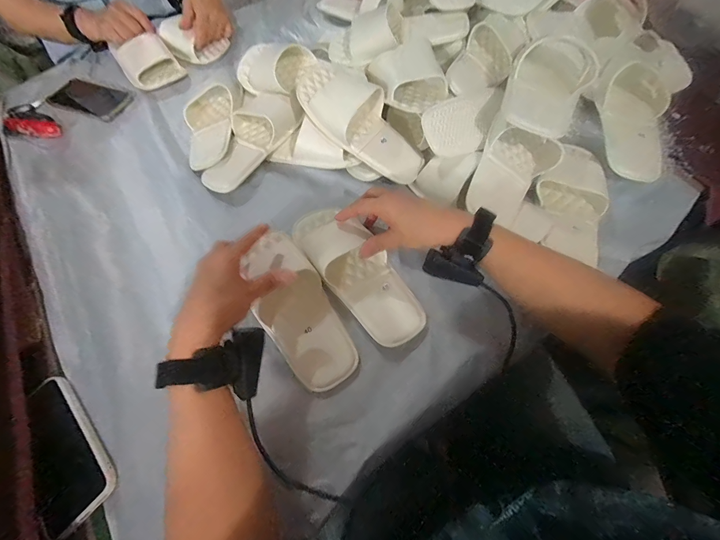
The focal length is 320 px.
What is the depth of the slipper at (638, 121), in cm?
51.9
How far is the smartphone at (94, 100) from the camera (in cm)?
63.3
